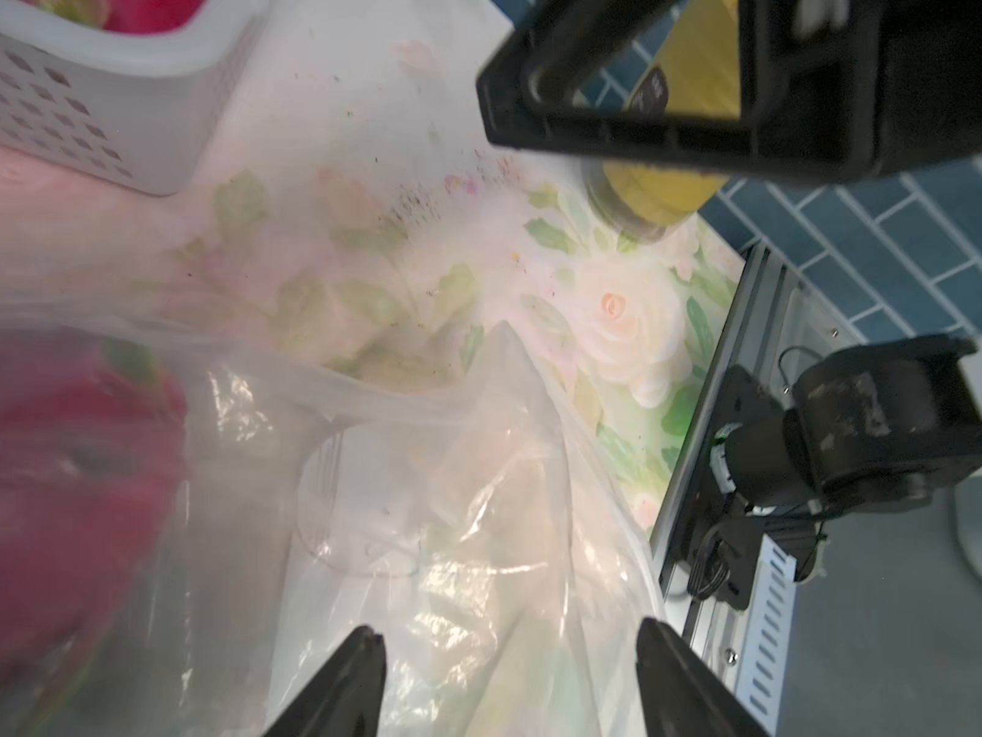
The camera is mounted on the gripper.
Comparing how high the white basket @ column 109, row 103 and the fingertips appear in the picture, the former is higher.
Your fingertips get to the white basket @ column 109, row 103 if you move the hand 16.1 centimetres left, 11.1 centimetres up and 13.6 centimetres forward.
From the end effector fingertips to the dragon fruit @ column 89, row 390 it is 21.4 centimetres.
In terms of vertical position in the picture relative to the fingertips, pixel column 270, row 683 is further down.
